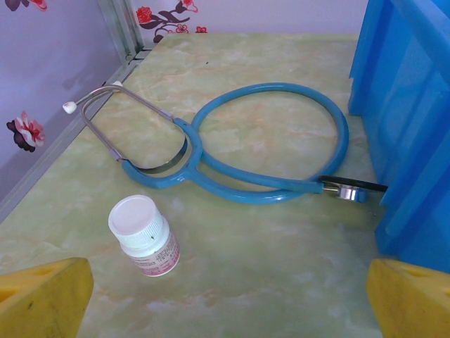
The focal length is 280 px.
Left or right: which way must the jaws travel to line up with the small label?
left

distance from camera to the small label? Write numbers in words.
sixteen centimetres

